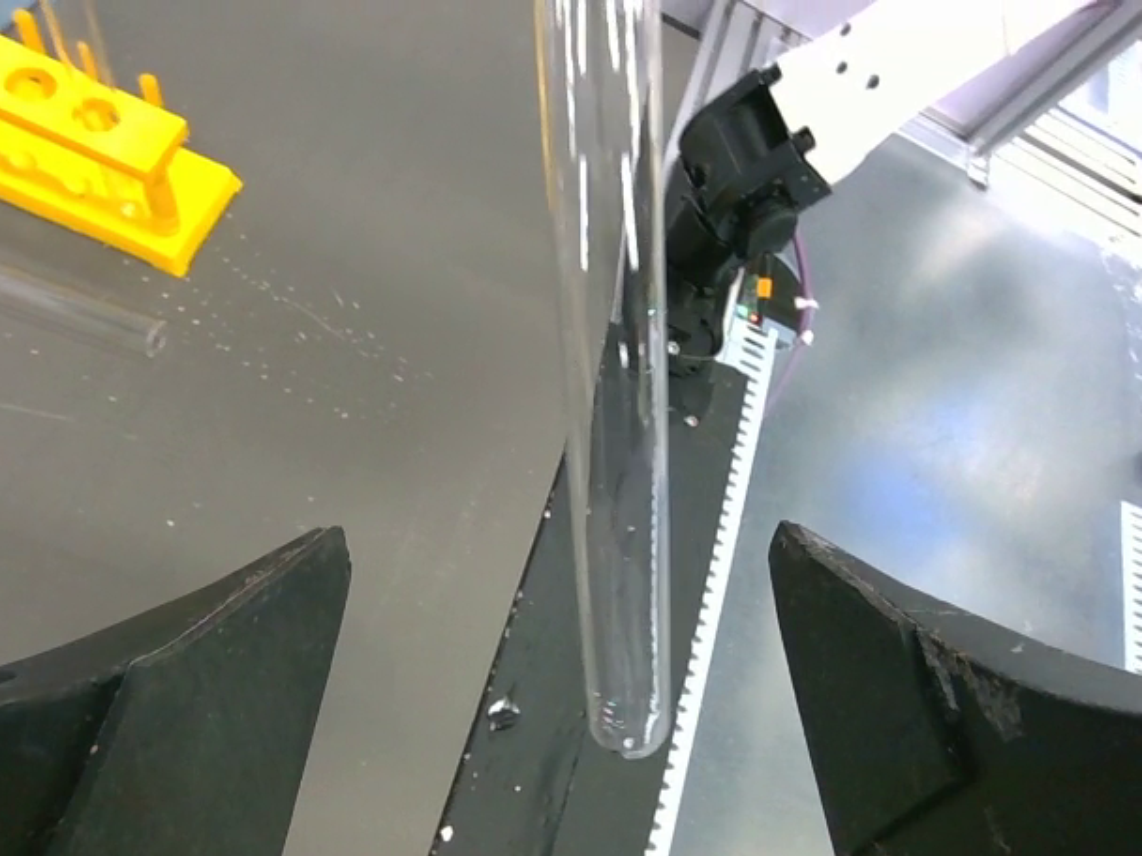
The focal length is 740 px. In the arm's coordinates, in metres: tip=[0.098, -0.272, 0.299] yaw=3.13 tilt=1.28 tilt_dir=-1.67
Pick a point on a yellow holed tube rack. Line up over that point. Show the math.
Yellow holed tube rack: pixel (83, 154)
Spot straight below the gripper: (411, 678)
Gap right in the picture ≈ -0.188 m
Gap up in the picture ≈ 0.231 m
Picture right, in the arm's axes = (cos(yaw), sin(yaw)) = (cos(3.13), sin(3.13)) = (-1.000, 0.012)
Picture up, in the arm's axes = (-sin(yaw), cos(yaw)) = (-0.012, -1.000)
Move = gap right * picture right + gap up * picture up = -0.188 * (-1.000, 0.012) + 0.231 * (-0.012, -1.000) = (0.185, -0.233) m
Goal = tip + move = (0.098, -0.272) + (0.185, -0.233) = (0.283, -0.505) m
Length of the move = sqrt(0.185^2 + (-0.233)^2) = 0.298 m
Lined up before moving (within 0.02 m)? 0.298 >= 0.02, so no
